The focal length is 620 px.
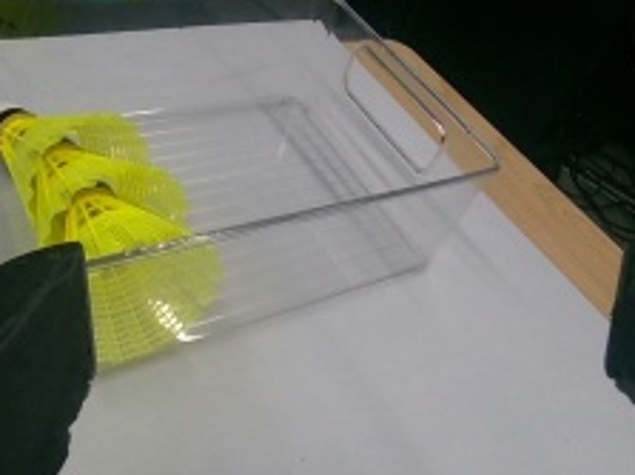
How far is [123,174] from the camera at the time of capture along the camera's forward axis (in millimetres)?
241

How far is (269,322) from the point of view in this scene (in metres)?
0.287

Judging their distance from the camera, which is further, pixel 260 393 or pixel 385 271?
pixel 385 271

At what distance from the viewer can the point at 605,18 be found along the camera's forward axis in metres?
1.374

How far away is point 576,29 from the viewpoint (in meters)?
1.420

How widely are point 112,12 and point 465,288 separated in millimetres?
232

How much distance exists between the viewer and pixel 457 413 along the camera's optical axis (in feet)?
0.938

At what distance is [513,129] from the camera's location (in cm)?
162.6

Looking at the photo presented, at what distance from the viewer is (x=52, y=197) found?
23.0 cm

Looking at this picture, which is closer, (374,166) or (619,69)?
(374,166)

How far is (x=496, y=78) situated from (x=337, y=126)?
125.2 cm

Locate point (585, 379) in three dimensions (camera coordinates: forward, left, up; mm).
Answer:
(325, -138, -74)

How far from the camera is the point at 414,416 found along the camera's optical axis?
0.912 feet

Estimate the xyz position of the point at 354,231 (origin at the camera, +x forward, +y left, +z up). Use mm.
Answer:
(258, -15, 2)

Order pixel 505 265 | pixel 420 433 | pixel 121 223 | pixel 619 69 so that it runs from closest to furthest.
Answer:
pixel 121 223
pixel 420 433
pixel 505 265
pixel 619 69

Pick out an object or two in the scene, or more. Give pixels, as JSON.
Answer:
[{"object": "bin", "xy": [420, 103]}]

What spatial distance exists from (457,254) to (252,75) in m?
0.167

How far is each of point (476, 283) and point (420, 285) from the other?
3.7cm
